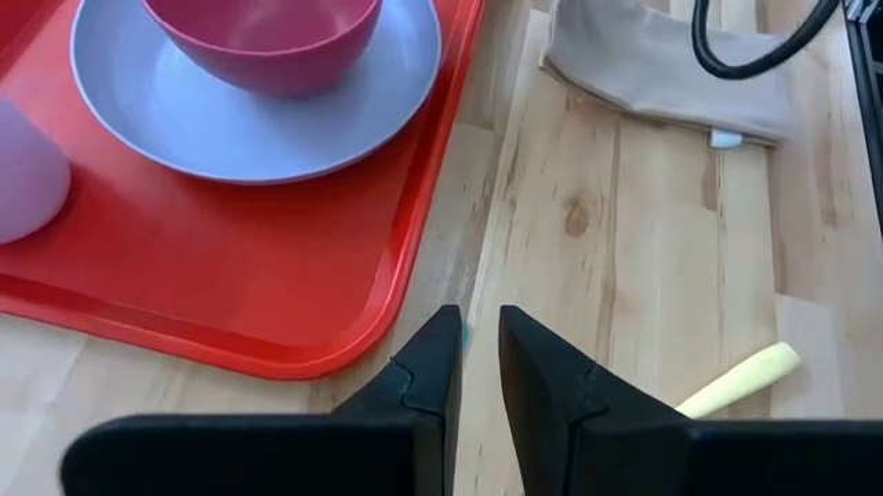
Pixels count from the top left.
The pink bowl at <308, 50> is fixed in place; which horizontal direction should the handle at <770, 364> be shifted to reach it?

left

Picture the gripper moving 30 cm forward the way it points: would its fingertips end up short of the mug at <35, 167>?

no

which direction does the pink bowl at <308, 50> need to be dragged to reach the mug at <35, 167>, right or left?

left

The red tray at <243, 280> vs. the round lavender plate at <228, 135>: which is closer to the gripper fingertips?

red tray

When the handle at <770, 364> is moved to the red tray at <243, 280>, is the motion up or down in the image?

up

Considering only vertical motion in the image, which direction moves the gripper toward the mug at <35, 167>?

up

